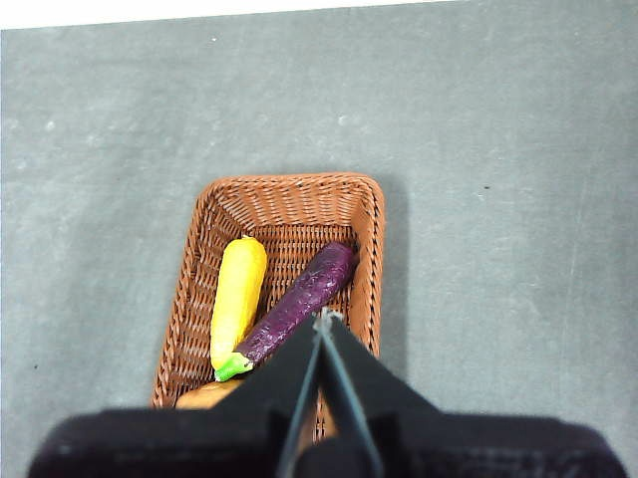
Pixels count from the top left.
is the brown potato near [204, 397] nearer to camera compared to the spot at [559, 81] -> Yes
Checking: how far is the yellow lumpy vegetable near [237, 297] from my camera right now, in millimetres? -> Approximately 425 mm
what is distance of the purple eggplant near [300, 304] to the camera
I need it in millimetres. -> Approximately 412 mm
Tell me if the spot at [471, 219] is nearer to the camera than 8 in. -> No
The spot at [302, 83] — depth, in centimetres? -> Approximately 59.2 cm
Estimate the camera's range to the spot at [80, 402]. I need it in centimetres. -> Approximately 46.6 cm
